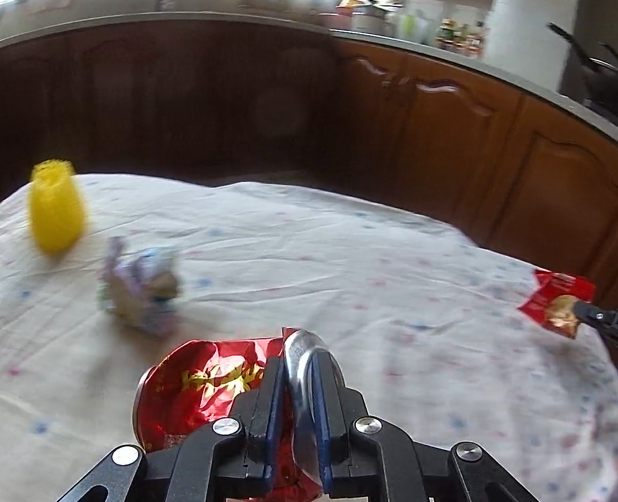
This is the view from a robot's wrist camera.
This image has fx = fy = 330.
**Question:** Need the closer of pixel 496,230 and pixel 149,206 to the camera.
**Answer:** pixel 149,206

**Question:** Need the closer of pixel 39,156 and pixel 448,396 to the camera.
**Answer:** pixel 448,396

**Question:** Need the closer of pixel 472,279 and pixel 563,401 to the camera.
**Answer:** pixel 563,401

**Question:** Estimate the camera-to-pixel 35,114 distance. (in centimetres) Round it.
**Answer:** 78

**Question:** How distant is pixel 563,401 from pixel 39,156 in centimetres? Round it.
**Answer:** 147

